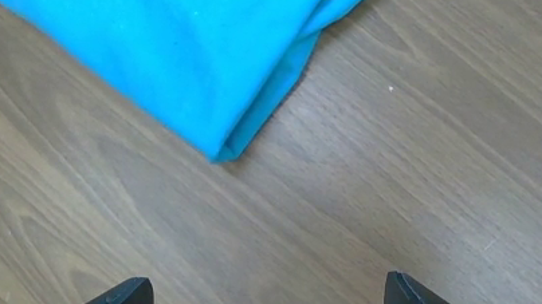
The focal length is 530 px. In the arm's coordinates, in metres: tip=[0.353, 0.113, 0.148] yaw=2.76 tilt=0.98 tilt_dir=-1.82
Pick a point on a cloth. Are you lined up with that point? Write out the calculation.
Cloth: at (195, 0)
Where the gripper would land if lowered straight down: (326, 279)
Gap right in the image ≈ -0.064 m
Gap up in the image ≈ 0.146 m
Image right, in the arm's axes = (cos(yaw), sin(yaw)) = (cos(2.76), sin(2.76)) = (-0.928, 0.372)
Image up, in the arm's axes = (-sin(yaw), cos(yaw)) = (-0.372, -0.928)
Move = gap right · image right + gap up · image up = -0.064 · (-0.928, 0.372) + 0.146 · (-0.372, -0.928) = (0.005, -0.159) m
Target = tip + move = (0.353, 0.113) + (0.005, -0.159) = (0.358, -0.046) m
Length of the move = √(0.005² + (-0.159)²) = 0.159 m
Lined up (within 0.02 m)? 0.159 ≥ 0.02, so no
